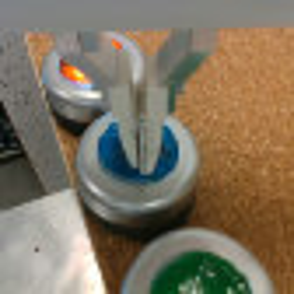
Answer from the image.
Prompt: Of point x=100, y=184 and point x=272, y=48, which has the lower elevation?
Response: point x=272, y=48

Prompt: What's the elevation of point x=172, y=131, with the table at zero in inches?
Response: about 1.5 inches

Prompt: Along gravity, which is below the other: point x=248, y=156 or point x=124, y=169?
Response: point x=248, y=156

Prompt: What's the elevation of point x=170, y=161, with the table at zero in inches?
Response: about 1.5 inches

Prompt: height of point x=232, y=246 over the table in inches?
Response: about 1.3 inches

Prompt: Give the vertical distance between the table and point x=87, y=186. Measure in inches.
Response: about 1.4 inches

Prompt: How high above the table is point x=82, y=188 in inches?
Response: about 1.2 inches

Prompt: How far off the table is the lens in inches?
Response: about 7.7 inches

